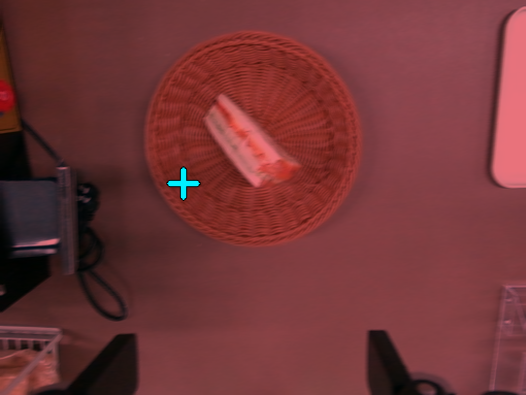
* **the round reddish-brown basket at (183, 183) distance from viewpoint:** 0.580 m
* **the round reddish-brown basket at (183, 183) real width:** 0.295 m
